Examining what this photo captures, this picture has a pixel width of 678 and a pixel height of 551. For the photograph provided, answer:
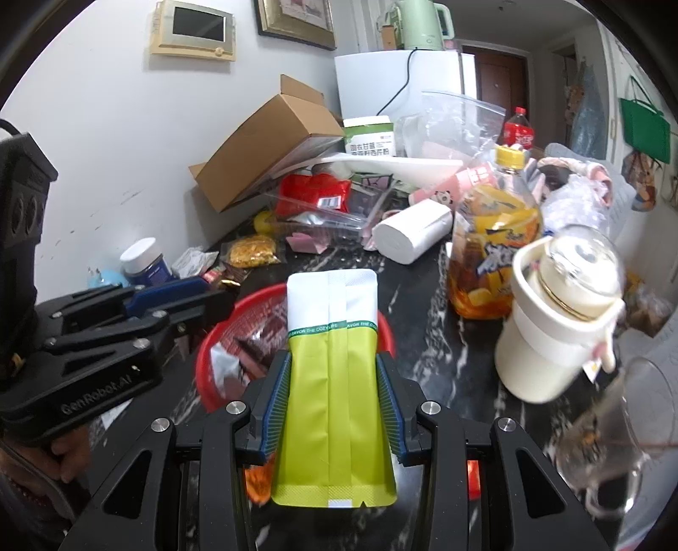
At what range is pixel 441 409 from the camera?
0.245 feet

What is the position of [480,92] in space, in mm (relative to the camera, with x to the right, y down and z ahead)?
(1921, -2578, 2277)

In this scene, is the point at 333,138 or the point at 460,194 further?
the point at 333,138

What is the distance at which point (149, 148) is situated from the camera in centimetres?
33.9

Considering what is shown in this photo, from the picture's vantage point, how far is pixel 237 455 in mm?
63

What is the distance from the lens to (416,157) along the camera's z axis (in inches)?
20.91

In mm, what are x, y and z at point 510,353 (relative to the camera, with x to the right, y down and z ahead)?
(160, 58, 192)

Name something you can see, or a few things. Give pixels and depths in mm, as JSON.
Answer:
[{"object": "cardboard box", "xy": [271, 140], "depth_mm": 341}]

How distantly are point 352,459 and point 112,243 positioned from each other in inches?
18.71

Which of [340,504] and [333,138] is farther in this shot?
[333,138]

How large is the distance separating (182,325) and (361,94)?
3.211ft

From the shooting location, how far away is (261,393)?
85mm

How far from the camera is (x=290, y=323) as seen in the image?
133 mm

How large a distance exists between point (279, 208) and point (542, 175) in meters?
0.559

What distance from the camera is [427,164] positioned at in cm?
37.4

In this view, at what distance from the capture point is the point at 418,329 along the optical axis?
29.0cm

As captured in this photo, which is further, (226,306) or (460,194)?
(460,194)

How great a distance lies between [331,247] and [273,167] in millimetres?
169
